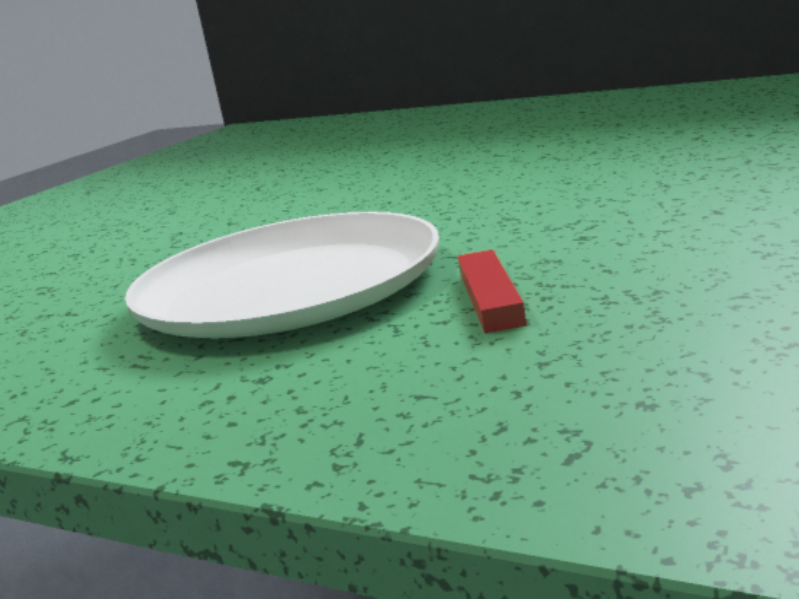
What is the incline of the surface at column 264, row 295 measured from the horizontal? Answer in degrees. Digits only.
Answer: 0
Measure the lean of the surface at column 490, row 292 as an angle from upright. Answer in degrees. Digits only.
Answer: 90
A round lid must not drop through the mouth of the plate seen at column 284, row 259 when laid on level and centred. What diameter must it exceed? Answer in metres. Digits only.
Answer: 0.188
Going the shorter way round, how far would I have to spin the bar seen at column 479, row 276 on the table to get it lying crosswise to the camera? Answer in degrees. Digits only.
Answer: 86
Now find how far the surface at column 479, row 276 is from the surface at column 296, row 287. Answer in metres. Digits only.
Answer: 0.126
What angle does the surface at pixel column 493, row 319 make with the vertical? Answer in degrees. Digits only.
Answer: 0
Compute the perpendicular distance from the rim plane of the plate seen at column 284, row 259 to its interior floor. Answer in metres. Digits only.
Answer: 0.017
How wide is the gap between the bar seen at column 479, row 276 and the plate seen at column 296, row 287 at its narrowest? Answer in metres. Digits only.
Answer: 0.013
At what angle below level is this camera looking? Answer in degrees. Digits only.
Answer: 20
